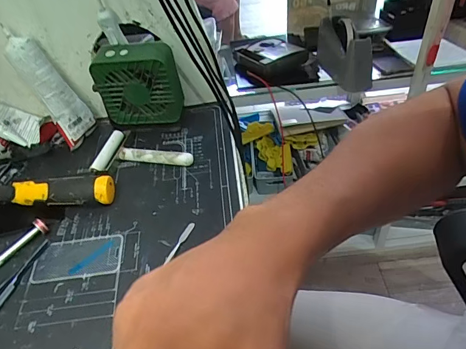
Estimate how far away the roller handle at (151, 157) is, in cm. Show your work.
Endpoints: (117, 154), (193, 160)
Actual span ≈ 9.4 cm
Span in the image = sqrt((193 - 117)^2 + (160 - 154)^2) = 76 px
Focal length ≈ 390 px
Distance from the camera = focal length * actual span / span in the image = 390 * 9.4 / 76 = 48.2 cm
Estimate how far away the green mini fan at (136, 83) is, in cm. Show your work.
Endpoints: (92, 87), (182, 87)
Actual span ≈ 11.4 cm
Span in the image = 182 - 92 = 90 px
Distance from the camera = focal length * actual span / span in the image = 390 * 11.4 / 90 = 49.4 cm
